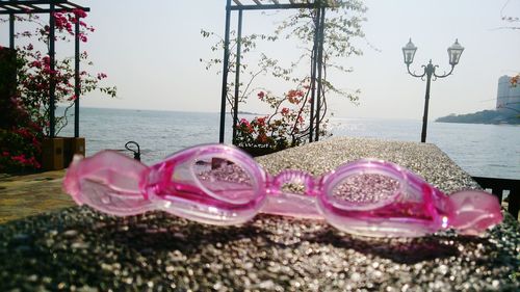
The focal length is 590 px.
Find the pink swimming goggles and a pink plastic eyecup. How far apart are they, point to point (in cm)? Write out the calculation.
Pink swimming goggles: pixel (260, 191), depth ≈ 25.3 cm
Pink plastic eyecup: pixel (384, 210), depth ≈ 24.8 cm
Gap across the image ≈ 5.3 cm
Depth gap = 25.3 − 24.8 = 0.5 cm
Straight-line distance = √(gap across the image² + depth gap²) = √(5.3² + 0.5²) = 5.3 cm
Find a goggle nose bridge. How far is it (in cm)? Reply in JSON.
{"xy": [294, 180], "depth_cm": 25.9}
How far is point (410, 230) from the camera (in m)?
0.242
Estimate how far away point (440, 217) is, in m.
0.244
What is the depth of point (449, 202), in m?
0.244
